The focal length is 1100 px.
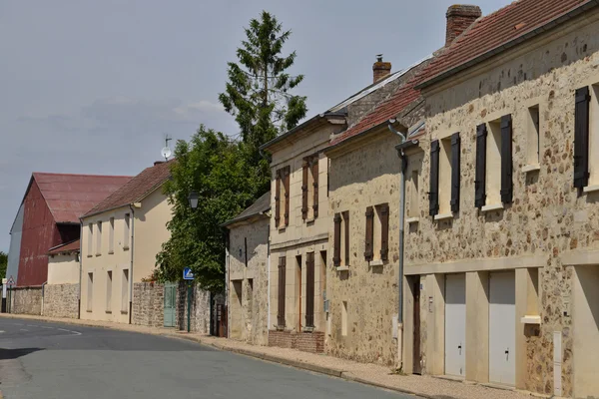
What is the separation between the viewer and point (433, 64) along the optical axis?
24.3m

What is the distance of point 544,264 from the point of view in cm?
1739

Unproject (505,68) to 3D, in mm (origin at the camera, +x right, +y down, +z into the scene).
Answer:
(3546, -2258, 18938)

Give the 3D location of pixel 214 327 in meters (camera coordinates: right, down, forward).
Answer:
(-3.12, 4.69, 40.25)

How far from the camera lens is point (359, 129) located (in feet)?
90.9

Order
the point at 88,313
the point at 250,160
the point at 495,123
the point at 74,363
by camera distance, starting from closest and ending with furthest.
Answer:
the point at 495,123 → the point at 74,363 → the point at 250,160 → the point at 88,313

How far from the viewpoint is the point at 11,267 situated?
3103 inches

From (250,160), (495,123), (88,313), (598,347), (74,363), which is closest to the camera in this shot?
(598,347)

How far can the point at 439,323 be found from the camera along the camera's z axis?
21797 mm

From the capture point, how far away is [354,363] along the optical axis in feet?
83.5

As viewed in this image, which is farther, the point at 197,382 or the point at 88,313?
the point at 88,313

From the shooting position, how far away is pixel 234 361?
83.8ft

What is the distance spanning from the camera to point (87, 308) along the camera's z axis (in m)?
59.9

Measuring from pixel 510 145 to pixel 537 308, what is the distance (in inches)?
111

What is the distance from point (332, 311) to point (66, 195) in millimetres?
44785

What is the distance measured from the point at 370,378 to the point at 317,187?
10.7 m

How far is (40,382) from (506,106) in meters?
9.17

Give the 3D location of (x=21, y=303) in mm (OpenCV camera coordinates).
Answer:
(-18010, 6758, 71312)

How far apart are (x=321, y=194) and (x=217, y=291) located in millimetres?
11524

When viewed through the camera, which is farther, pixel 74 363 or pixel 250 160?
pixel 250 160

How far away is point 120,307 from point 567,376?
4013 cm

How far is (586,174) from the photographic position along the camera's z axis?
1612 cm

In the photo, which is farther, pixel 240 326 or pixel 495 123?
pixel 240 326
